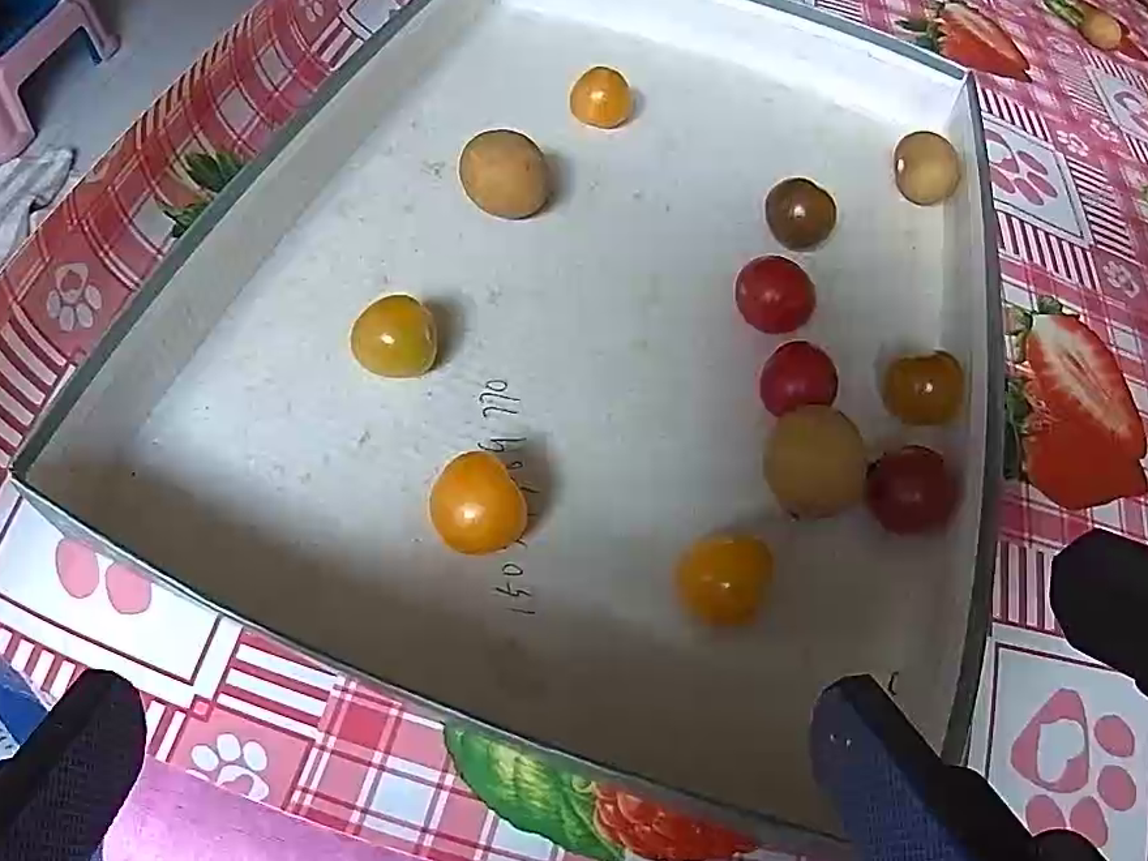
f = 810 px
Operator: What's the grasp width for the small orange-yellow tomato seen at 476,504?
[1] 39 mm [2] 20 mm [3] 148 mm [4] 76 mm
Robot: 2
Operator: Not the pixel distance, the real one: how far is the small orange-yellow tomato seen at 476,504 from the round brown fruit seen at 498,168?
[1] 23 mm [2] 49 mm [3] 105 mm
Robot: 3
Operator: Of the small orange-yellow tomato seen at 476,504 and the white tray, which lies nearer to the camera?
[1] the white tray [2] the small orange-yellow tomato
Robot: 2
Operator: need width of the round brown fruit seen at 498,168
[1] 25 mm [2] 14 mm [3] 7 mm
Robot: 1
